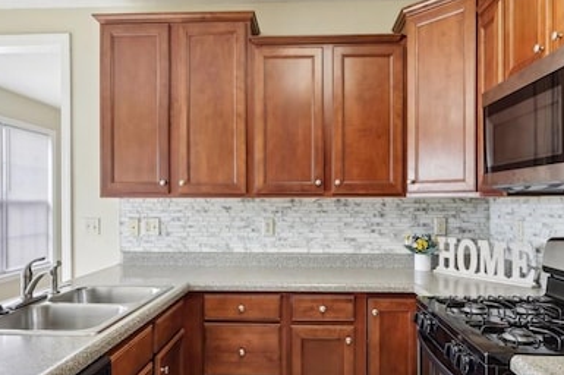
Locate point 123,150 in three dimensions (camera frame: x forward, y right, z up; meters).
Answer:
(2.63, -0.90, 0.21)

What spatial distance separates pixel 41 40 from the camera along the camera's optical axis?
297cm

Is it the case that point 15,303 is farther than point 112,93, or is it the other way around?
point 112,93

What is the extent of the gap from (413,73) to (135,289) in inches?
71.4

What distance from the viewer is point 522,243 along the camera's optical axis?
2.37m

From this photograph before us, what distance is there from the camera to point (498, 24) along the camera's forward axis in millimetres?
2088

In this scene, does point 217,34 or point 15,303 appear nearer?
point 15,303

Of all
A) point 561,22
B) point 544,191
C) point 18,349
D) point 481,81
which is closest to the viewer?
point 18,349

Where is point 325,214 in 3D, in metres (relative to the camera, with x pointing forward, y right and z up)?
(2.88, 0.28, -0.17)

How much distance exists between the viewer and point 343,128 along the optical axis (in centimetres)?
259

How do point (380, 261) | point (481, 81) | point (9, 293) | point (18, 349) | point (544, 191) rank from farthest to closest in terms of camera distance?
point (9, 293)
point (380, 261)
point (481, 81)
point (544, 191)
point (18, 349)

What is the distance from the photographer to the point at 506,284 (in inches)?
87.8

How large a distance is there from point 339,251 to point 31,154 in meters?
4.19

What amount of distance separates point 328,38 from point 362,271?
135 cm

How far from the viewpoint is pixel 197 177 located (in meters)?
2.60

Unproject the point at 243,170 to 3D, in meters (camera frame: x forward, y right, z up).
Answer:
(2.59, -0.21, 0.09)

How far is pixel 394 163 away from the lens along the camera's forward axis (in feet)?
8.38

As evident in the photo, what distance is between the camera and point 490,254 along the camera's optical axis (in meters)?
2.43

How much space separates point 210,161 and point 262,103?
0.45m

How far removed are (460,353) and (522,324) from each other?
28 cm

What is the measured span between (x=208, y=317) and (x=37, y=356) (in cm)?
119

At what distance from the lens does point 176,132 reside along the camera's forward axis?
2614 mm

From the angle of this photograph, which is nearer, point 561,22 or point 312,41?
point 561,22
